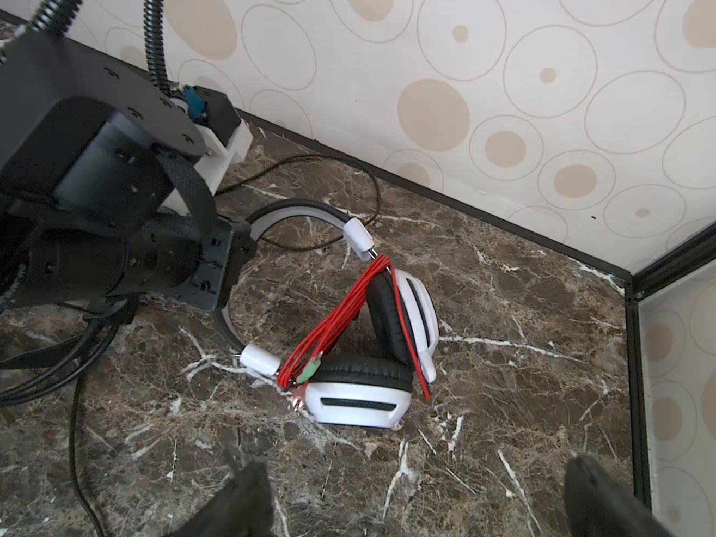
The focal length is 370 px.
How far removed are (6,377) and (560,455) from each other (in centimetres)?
57.3

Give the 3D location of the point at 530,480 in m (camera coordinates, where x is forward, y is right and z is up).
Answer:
(0.389, 0.197, -0.226)

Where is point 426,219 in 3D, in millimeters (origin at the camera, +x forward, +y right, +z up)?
(538, 106, 68)

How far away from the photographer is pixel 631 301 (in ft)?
1.76

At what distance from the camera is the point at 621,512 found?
0.06m

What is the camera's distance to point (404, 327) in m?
0.33

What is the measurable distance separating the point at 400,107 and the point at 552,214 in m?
0.28

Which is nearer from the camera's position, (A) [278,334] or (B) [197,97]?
(B) [197,97]

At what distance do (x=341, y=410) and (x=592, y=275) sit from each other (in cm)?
45.2

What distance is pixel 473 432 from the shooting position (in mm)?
409

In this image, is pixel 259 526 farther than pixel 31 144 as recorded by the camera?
No

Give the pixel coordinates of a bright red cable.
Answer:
[334, 319]

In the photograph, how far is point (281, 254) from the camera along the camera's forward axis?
48.9cm

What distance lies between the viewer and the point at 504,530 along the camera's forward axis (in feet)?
1.20

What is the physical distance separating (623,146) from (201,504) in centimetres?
59.0

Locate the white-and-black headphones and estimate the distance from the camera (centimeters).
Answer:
(359, 398), 29.8 centimeters

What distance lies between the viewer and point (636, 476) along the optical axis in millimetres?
412

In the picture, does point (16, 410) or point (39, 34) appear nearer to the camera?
point (39, 34)

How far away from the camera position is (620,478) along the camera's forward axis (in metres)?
0.40
